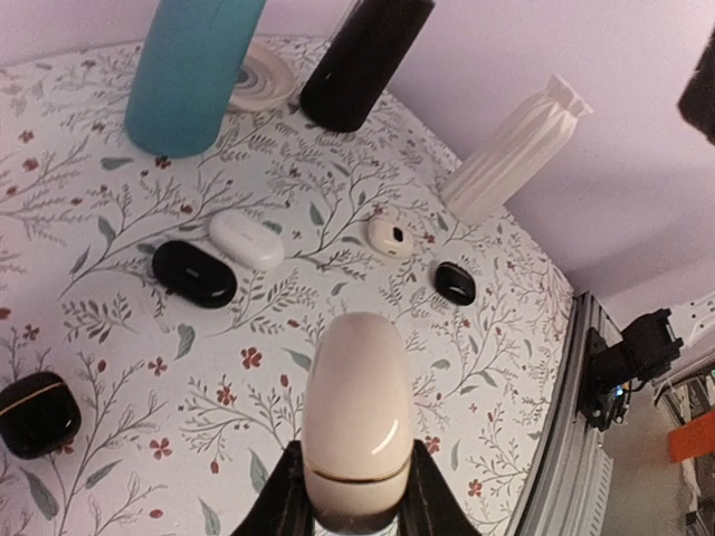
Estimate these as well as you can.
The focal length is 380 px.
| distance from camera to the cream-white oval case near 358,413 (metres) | 0.064 |
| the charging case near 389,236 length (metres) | 0.055 |
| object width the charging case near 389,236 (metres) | 0.034 |
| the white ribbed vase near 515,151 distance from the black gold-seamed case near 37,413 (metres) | 0.525 |
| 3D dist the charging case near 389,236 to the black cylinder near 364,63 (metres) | 0.214 |
